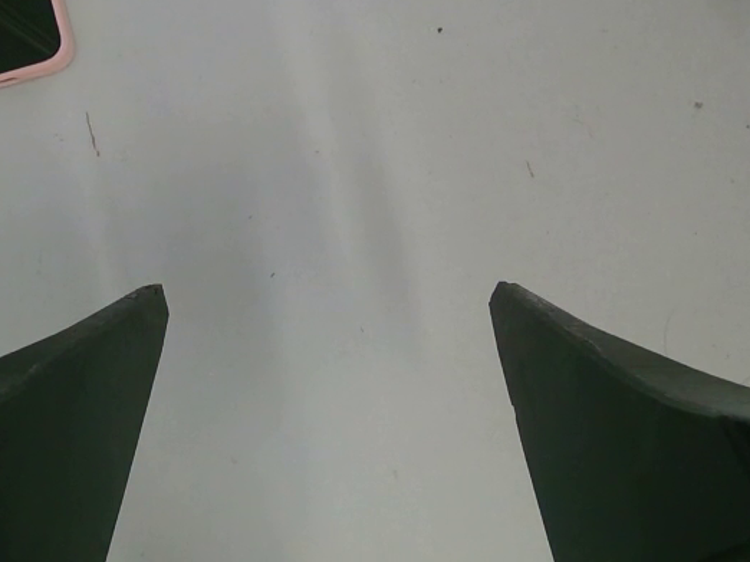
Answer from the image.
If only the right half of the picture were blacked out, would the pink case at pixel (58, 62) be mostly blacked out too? No
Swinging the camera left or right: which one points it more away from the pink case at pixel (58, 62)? Right
